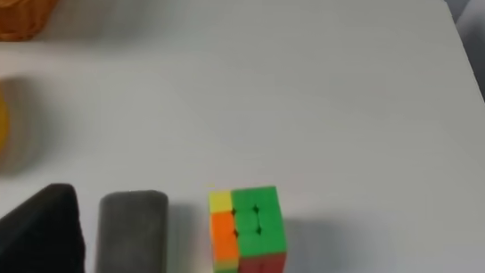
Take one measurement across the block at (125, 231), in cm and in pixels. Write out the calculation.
True size ≈ 5.0 cm
Endpoints: (98, 231), (167, 231)
Apparent size = 167 − 98 = 69 px
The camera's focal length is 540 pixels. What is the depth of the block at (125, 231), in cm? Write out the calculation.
Depth = focal length × true size ÷ apparent size = 540 × 5.0 ÷ 69 = 39.1 cm
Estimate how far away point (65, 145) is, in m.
0.482
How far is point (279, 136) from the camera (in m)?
0.514
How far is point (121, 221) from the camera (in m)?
0.413
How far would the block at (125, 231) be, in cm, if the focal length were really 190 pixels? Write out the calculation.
Depth = focal length × true size ÷ apparent size = 190 × 5.0 ÷ 69 = 13.8 cm
